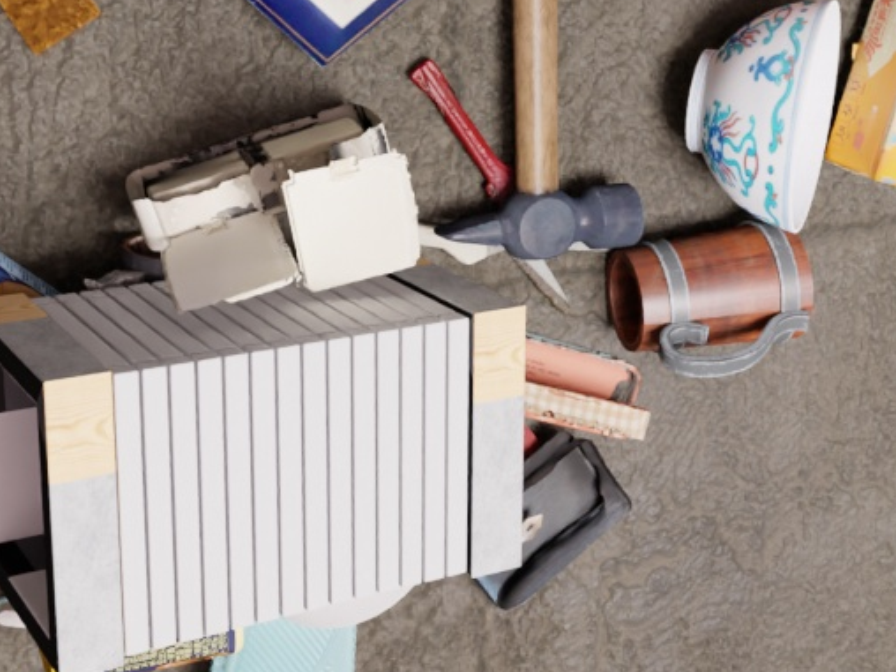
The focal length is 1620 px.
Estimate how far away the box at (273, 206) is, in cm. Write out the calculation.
Edges: (148, 248), (408, 165)
Physical span ≈ 14.6 cm
Span in the image = √((408 - 148)² + (248 - 165)²) = 273 px
Distance from the camera = focal length × physical span / span in the image = 1620 × 14.6 / 273 = 86.6 cm
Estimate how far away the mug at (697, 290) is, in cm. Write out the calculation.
Edges: (606, 294), (814, 294)
Physical span ≈ 13.1 cm
Span in the image = 814 - 606 = 208 px
Distance from the camera = focal length × physical span / span in the image = 1620 × 13.1 / 208 = 102.0 cm
